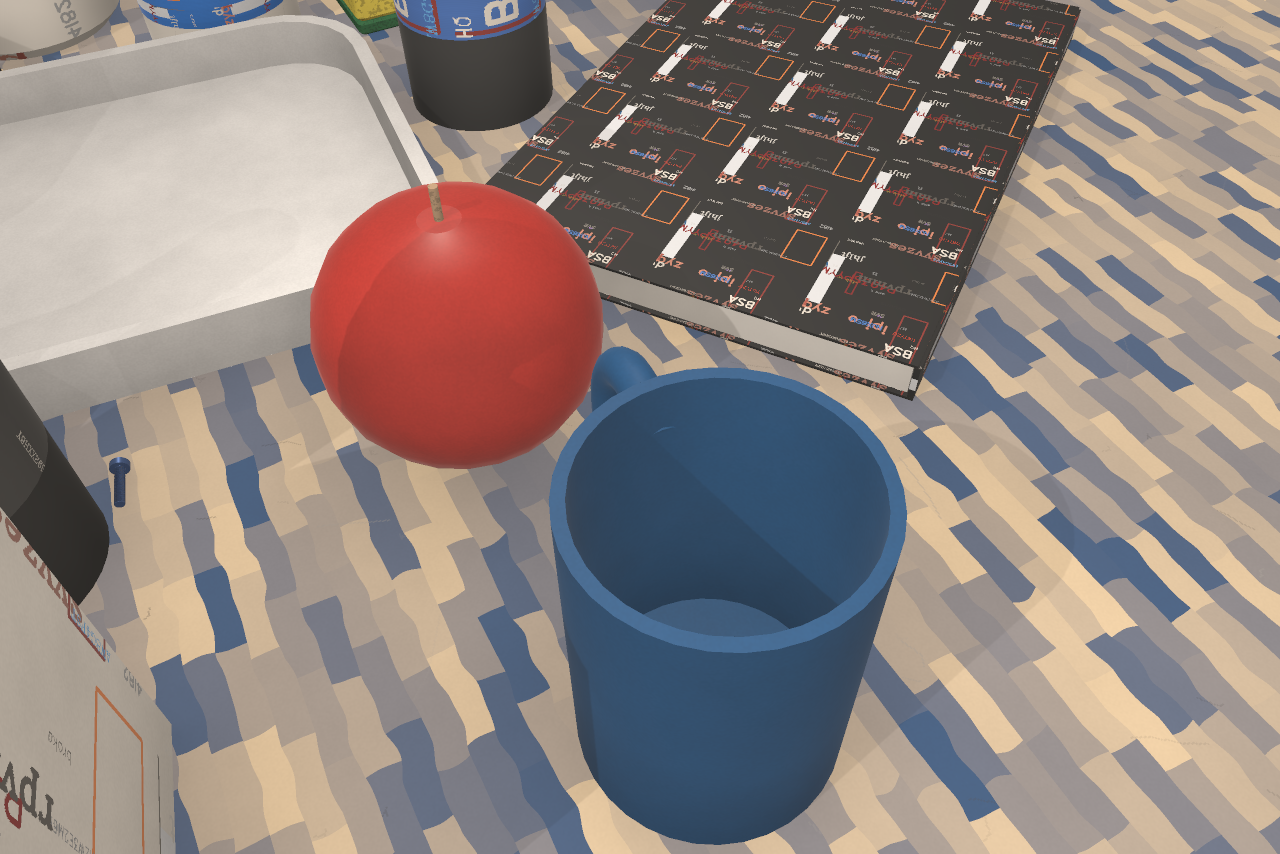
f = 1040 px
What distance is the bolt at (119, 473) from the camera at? 30.7 centimetres
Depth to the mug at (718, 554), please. 26.0 centimetres
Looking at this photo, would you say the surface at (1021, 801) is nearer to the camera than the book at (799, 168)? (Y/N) Y
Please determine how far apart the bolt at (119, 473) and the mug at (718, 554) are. 18.0 centimetres
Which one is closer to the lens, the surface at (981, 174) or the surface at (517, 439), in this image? the surface at (517, 439)
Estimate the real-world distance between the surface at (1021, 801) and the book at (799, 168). 23.3 centimetres
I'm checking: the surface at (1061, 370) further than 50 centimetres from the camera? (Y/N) N
